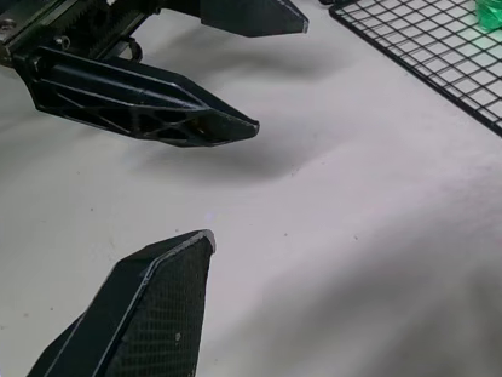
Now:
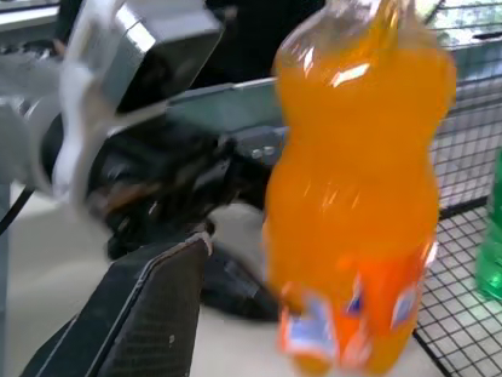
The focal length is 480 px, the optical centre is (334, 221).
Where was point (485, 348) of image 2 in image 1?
[495, 72]
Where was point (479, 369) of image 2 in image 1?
[490, 90]
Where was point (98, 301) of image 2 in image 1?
on the gripper
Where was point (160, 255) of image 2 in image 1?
on the gripper
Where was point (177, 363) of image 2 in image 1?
on the gripper
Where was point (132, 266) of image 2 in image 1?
on the gripper
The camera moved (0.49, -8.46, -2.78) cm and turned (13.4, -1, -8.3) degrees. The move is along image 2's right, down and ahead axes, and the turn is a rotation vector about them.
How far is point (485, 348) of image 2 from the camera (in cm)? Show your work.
Match in image 1: (495, 72)
Lens distortion: small
Corrected for the turn = (495, 72) rotated by (-13.4, 1, 8.3) degrees = (509, 212)
Disparity in y = 212 - 348 = -136 px
Pixels from centre = 212 - 221 = -9 px
Depth = (focal length * move down - pixels from centre * move ahead) / disparity = (480 * (-8.46) - (-9) * (-2.78)) / (-136) = (-4060.8 - 25.02) / (-136) = -4085.82 / (-136) = 30.0 cm
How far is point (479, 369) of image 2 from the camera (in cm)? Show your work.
Match in image 1: (490, 90)
Lens distortion: small
Corrected for the turn = (490, 90) rotated by (-13.4, 1, 8.3) degrees = (503, 228)
Disparity in y = 228 - 369 = -141 px
Pixels from centre = 228 - 221 = 7 px
Depth = (focal length * move down - pixels from centre * move ahead) / disparity = (480 * (-8.46) - 7 * (-2.78)) / (-141) = (-4060.8 - (-19.46)) / (-141) = -4041.34 / (-141) = 28.7 cm
